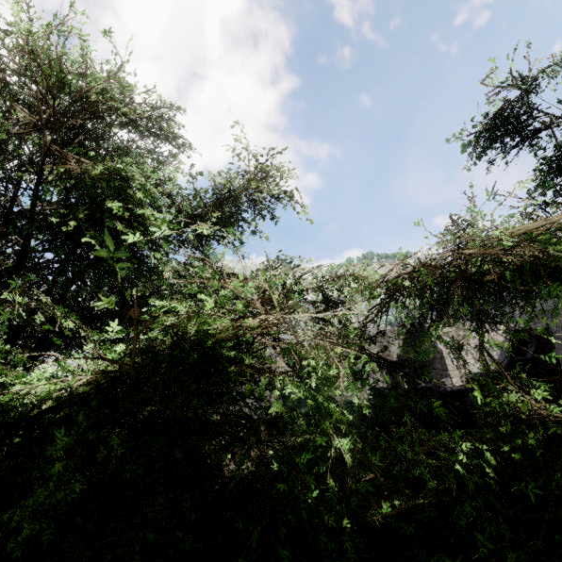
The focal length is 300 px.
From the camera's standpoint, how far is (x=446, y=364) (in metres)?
22.3

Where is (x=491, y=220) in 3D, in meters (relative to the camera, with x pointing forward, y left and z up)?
(2.15, -1.51, 0.44)

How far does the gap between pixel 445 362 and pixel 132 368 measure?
82.0 feet

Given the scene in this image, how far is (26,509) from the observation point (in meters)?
1.37

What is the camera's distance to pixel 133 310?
1.39 meters

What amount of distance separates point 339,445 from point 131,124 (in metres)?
6.39

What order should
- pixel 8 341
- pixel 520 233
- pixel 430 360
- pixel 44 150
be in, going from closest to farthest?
pixel 520 233, pixel 44 150, pixel 8 341, pixel 430 360

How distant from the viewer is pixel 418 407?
8.30 ft

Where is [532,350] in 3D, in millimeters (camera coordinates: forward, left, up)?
(8123, -6794, -1874)

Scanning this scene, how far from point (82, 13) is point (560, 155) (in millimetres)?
6169

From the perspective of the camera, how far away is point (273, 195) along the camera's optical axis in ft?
21.7

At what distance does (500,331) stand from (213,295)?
103 ft

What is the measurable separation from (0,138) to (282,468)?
4261 millimetres

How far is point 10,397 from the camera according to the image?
2.13m

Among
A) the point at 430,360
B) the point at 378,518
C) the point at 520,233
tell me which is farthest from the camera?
the point at 430,360

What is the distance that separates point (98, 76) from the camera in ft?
9.07

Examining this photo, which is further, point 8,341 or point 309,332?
point 8,341

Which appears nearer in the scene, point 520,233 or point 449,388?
point 520,233

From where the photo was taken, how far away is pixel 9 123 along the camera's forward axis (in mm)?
2768

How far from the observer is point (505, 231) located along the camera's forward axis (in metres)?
2.17

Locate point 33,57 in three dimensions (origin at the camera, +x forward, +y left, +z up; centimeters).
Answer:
(247, 203, 184)

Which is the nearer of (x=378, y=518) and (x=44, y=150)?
(x=378, y=518)

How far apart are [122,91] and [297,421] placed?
765cm
